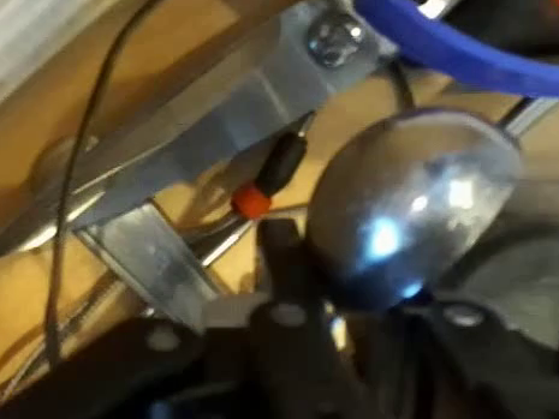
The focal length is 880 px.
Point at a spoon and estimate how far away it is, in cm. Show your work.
Position in the image: (418, 180)
Edge pixels: (327, 276), (484, 119)
Size in pixels = sqrt((484 - 327)^2 + (276 - 119)^2) = 222 px
Real size ≈ 3.4 cm
Distance = focal length * real size / size in pixels = 880 * 3.4 / 222 = 13.5 cm
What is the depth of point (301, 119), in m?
0.208
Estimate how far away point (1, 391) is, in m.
0.221
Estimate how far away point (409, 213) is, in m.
0.133
